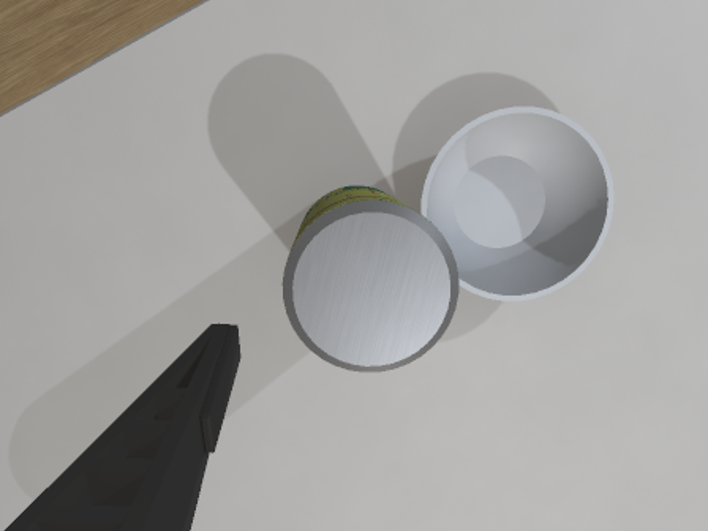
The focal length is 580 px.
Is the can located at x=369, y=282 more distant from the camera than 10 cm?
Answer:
yes
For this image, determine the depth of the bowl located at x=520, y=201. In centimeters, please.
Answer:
32.8
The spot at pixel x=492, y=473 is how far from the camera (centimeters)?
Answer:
36.2
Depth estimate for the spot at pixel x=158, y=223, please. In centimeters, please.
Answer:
32.5
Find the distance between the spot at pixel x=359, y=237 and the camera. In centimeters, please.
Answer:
20.8
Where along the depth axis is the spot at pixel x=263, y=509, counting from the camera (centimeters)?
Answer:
36.0
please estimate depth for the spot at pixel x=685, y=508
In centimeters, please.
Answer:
37.2
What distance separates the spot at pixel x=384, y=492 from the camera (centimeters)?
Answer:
36.1
